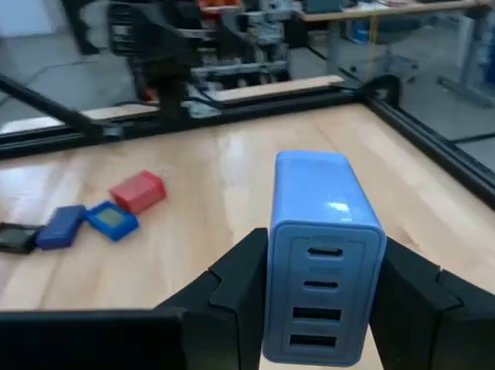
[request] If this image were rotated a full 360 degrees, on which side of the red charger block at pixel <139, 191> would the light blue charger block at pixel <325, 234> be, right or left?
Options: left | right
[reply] right
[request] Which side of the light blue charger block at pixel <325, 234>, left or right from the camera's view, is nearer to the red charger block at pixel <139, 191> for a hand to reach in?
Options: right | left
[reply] left
